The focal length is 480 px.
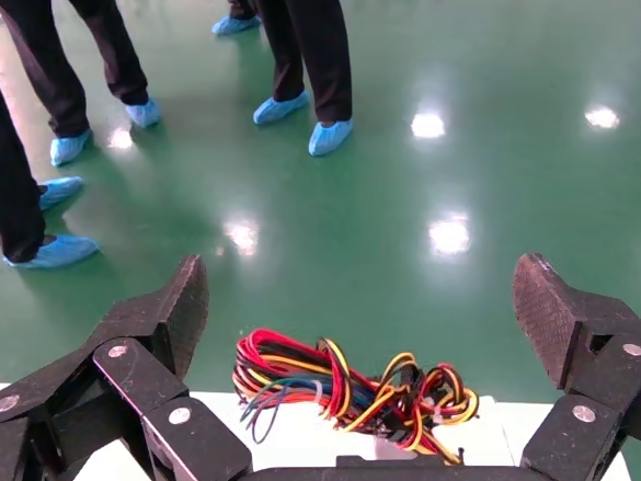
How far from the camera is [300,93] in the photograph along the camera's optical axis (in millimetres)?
2170

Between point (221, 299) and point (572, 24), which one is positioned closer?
point (221, 299)

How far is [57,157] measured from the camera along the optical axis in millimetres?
2046

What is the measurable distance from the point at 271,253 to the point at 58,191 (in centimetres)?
92.4

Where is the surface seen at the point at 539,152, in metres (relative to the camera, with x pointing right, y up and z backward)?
(0.840, 0.336, -1.819)

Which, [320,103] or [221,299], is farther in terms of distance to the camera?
[320,103]

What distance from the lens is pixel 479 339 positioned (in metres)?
1.308

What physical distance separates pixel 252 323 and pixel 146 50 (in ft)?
6.925

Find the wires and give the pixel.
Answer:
[352,391]

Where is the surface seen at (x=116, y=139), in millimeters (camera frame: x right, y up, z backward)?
(-923, 456, -2170)

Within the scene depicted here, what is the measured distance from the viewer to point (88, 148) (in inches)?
84.12

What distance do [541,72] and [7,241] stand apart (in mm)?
2276

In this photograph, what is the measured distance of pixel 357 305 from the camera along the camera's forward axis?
142.8 cm

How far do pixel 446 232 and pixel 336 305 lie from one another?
460 millimetres

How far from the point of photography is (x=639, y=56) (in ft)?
7.291

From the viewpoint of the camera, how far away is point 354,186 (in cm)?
180.4

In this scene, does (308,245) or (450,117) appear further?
(450,117)

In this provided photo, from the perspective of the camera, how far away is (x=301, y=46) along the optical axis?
1775mm
